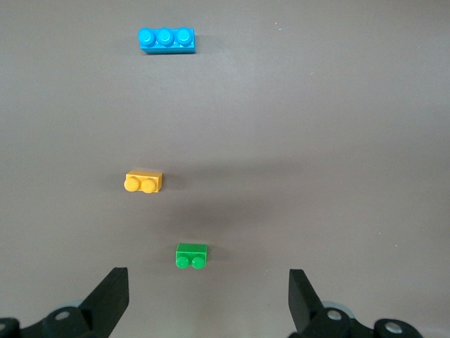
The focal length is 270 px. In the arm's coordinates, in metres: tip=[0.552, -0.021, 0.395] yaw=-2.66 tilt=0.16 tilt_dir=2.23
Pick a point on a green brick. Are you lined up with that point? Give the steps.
Green brick: pixel (191, 253)
Going straight down, the gripper lands at: (216, 155)
Offset right in the image ≈ -0.056 m
Offset up in the image ≈ -0.198 m
Image right, in the arm's axes = (cos(yaw), sin(yaw)) = (cos(-2.66), sin(-2.66)) = (-0.886, -0.463)
Image up, in the arm's axes = (-sin(yaw), cos(yaw)) = (0.463, -0.886)
Move = offset right * image right + offset up * image up = -0.056 * (-0.886, -0.463) + (-0.198) * (0.463, -0.886) = (-0.042, 0.201) m
New position = tip + move = (0.552, -0.021) + (-0.042, 0.201) = (0.510, 0.180) m
Distance to move = sqrt((-0.042)^2 + 0.201^2) = 0.205 m
Lined up (within 0.02 m)? 0.205 >= 0.02, so no
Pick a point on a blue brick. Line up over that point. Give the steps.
Blue brick: pixel (164, 40)
Going straight down, the gripper lands at: (216, 155)
Offset right in the image ≈ -0.081 m
Offset up in the image ≈ 0.207 m
Image right, in the arm's axes = (cos(yaw), sin(yaw)) = (cos(-2.66), sin(-2.66)) = (-0.886, -0.463)
Image up, in the arm's axes = (-sin(yaw), cos(yaw)) = (0.463, -0.886)
Move = offset right * image right + offset up * image up = -0.081 * (-0.886, -0.463) + 0.207 * (0.463, -0.886) = (0.168, -0.146) m
New position = tip + move = (0.552, -0.021) + (0.168, -0.146) = (0.720, -0.167) m
Distance to move = sqrt(0.168^2 + (-0.146)^2) = 0.223 m
Lined up to begin with (within 0.02 m)? 0.223 >= 0.02, so no
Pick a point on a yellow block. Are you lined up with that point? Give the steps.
Yellow block: pixel (148, 182)
Going straight down, the gripper lands at: (216, 155)
Offset right in the image ≈ -0.130 m
Offset up in the image ≈ -0.042 m
Image right, in the arm's axes = (cos(yaw), sin(yaw)) = (cos(-2.66), sin(-2.66)) = (-0.886, -0.463)
Image up, in the arm's axes = (-sin(yaw), cos(yaw)) = (0.463, -0.886)
Move = offset right * image right + offset up * image up = -0.130 * (-0.886, -0.463) + (-0.042) * (0.463, -0.886) = (0.096, 0.097) m
New position = tip + move = (0.552, -0.021) + (0.096, 0.097) = (0.648, 0.076) m
Distance to move = sqrt(0.096^2 + 0.097^2) = 0.136 m
Lined up (within 0.02 m)? 0.136 >= 0.02, so no
